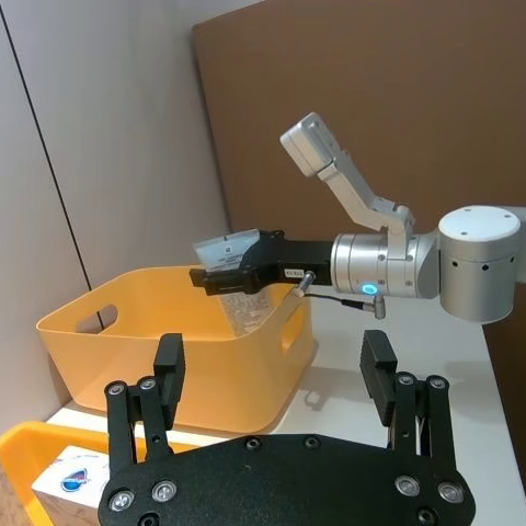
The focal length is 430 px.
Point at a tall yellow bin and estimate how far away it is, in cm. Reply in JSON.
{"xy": [241, 380], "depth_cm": 40.4}
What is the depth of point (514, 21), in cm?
63.3
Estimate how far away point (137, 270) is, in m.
0.658
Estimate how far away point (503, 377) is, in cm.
80.2
